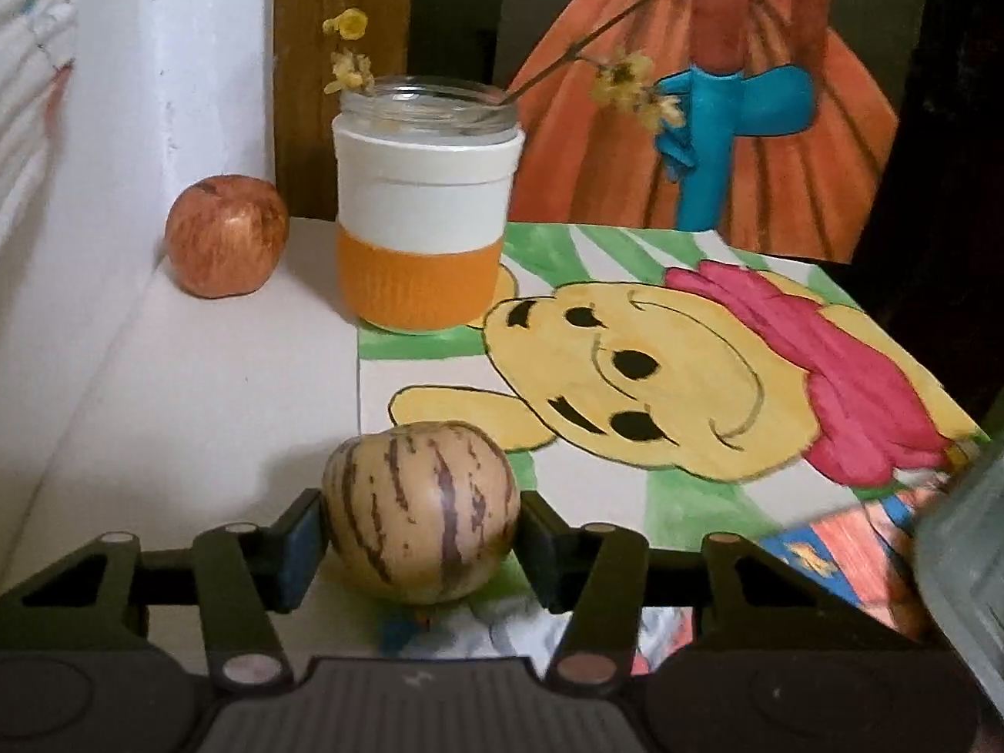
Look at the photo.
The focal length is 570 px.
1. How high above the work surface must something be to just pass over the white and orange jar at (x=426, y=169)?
It reaches 0.105 metres.
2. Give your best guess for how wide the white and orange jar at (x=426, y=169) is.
My estimate is 0.073 metres.
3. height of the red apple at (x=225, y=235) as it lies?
It's 0.053 metres tall.
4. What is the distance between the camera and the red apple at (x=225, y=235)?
0.251 metres or so.
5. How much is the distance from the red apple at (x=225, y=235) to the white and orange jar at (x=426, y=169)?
They're about 0.101 metres apart.
